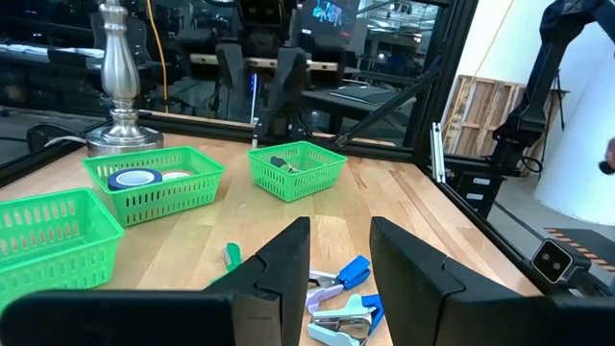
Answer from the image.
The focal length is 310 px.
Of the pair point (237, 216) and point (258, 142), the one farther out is point (258, 142).
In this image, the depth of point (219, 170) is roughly 45.0 cm.
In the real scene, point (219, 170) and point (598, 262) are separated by 51.6 cm, point to point.
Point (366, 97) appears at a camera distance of 124.7 cm.
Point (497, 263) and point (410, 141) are 41.9 cm apart.
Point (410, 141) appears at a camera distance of 80.3 cm.
